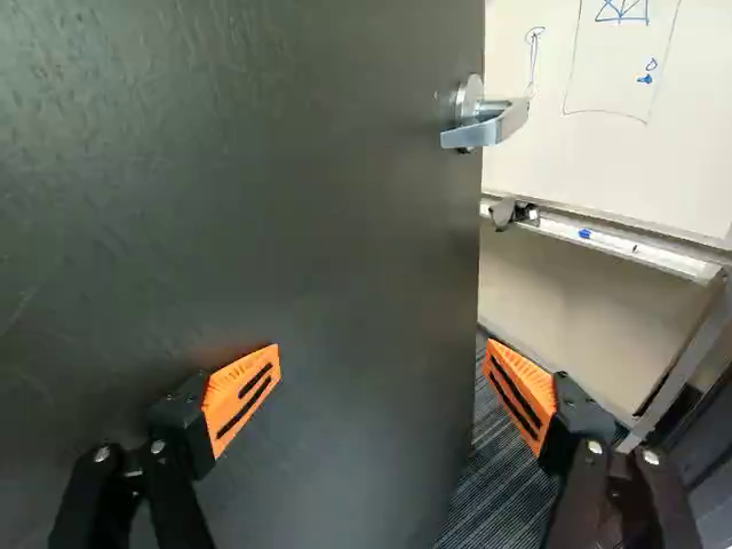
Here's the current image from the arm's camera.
is the camera less than 90 centimeters away from pixel 426,453

yes

Roughly how far is pixel 650,177 from pixel 321,161 in the actual scene?

approximately 72 centimeters

From the camera's point of view, is pixel 450,423 more than 90 centimeters away?

no

From where this photo was taken, how far away is pixel 564,55?

approximately 58 centimeters

